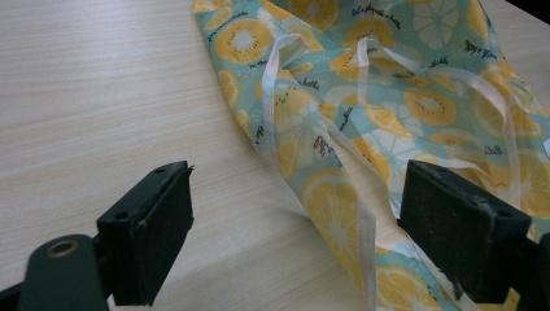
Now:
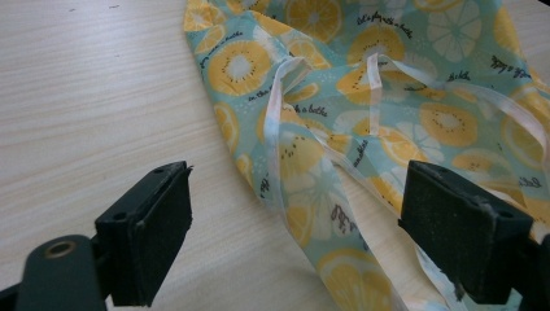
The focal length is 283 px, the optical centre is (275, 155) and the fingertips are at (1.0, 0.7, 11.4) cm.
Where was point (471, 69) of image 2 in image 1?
[449, 54]
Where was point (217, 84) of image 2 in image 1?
[222, 54]
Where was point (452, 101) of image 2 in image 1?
[435, 88]
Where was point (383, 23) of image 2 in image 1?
[375, 15]
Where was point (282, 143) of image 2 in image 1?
[276, 93]
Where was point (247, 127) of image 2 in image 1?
[247, 88]
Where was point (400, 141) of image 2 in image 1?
[381, 110]
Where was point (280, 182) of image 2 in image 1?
[273, 125]
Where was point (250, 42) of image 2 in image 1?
[254, 21]
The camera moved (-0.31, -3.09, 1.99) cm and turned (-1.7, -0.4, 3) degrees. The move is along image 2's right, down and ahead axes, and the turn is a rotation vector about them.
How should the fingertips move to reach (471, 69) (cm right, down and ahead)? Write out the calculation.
In image 1: (449, 54)
Lens distortion: small
Without the rotation = (449, 54) rotated by (1.7, 0.4, -3) degrees = (448, 35)
Parallax in y = 35 − 69 = -34 px
Pixels from centre = 35 − 155 = -120 px
Depth = (focal length × move down − pixels from centre × move ahead) / parallax = (283 × (-3.09) − (-120) × 1.99) / (-34) = (-874.47 − (-238.8)) / (-34) = -635.67 / (-34) = 18.7 cm
Right of the camera ≈ 13.1 cm
Down from the camera ≈ -5.8 cm
Offset = (right, down, depth) − fingertips = (13.1, -5.8, 18.7) − (1.0, 0.7, 11.4) = (12.1, -6.5, 7.3) cm
Between the fingers? no
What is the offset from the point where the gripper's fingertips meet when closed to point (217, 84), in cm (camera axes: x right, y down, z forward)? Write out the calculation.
In image 1: (222, 54)
Lens distortion: small
Without the rotation = (222, 54) rotated by (1.7, 0.4, -3) degrees = (218, 47)
Parallax in y = 47 − 84 = -37 px
Pixels from centre = 47 − 155 = -108 px
Depth = (focal length × move down − pixels from centre × move ahead) / parallax = (283 × (-3.09) − (-108) × 1.99) / (-37) = (-874.47 − (-214.92)) / (-37) = -659.55 / (-37) = 17.8 cm
Right of the camera = (x − centre x) × depth / focal length = (217 − 275) × 17.8 / 283 = -3.6 cm
Down from the camera = (y − centre y) × depth / focal length = (84 − 155) × 17.8 / 283 = -4.5 cm
Offset = (right, down, depth) − fingertips = (-3.6, -4.5, 17.8) − (1.0, 0.7, 11.4) = (-4.6, -5.2, 6.4) cm
Between the fingers? no
